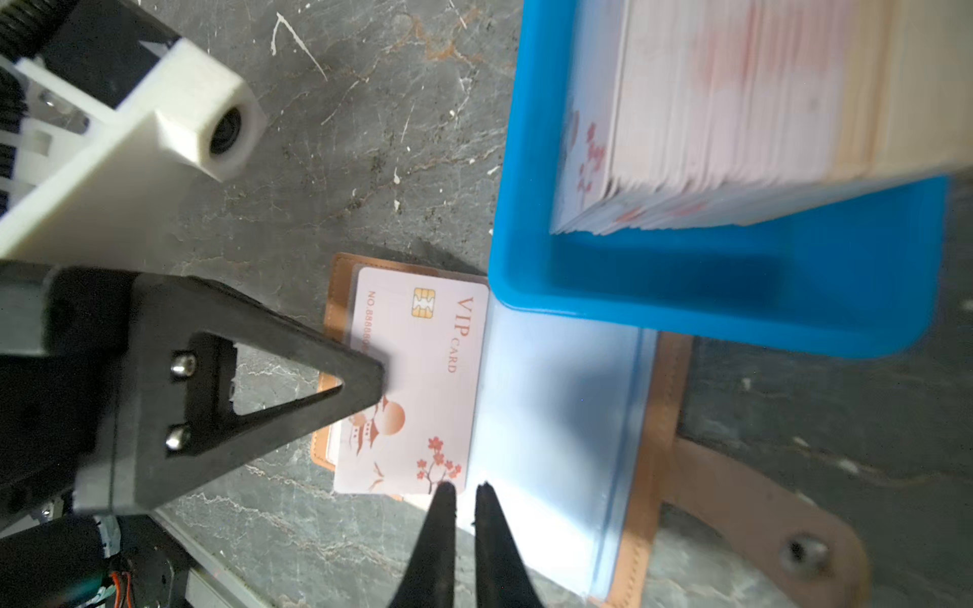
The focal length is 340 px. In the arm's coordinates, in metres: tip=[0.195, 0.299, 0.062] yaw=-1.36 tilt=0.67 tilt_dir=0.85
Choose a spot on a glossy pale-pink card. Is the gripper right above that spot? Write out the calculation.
Glossy pale-pink card: pixel (432, 368)
Where the gripper would land: (521, 446)
Error right in the picture ≈ -0.036 m
Error up in the picture ≈ 0.028 m
Picture right, in the arm's axes = (cos(yaw), sin(yaw)) = (cos(-1.36), sin(-1.36)) = (0.209, -0.978)
Picture up, in the arm's axes = (-sin(yaw), cos(yaw)) = (0.978, 0.209)
Move = error right · picture right + error up · picture up = -0.036 · (0.209, -0.978) + 0.028 · (0.978, 0.209) = (0.020, 0.041) m
New position = tip + move = (0.195, 0.299) + (0.020, 0.041) = (0.215, 0.340) m
Length of the move = √(0.020² + 0.041²) = 0.046 m
Lined up (within 0.02 m)? 0.046 ≥ 0.02, so no
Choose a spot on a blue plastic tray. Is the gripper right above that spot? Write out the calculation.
Blue plastic tray: pixel (737, 294)
Where the gripper would land: (521, 446)
Error right in the picture ≈ 0.073 m
Error up in the picture ≈ 0.055 m
Picture right, in the arm's axes = (cos(yaw), sin(yaw)) = (cos(-1.36), sin(-1.36)) = (0.209, -0.978)
Picture up, in the arm's axes = (-sin(yaw), cos(yaw)) = (0.978, 0.209)
Move = error right · picture right + error up · picture up = 0.073 · (0.209, -0.978) + 0.055 · (0.978, 0.209) = (0.069, -0.060) m
New position = tip + move = (0.195, 0.299) + (0.069, -0.060) = (0.264, 0.239) m
Length of the move = √(0.069² + (-0.060)²) = 0.091 m
Lined up (within 0.02 m)? 0.091 ≥ 0.02, so no
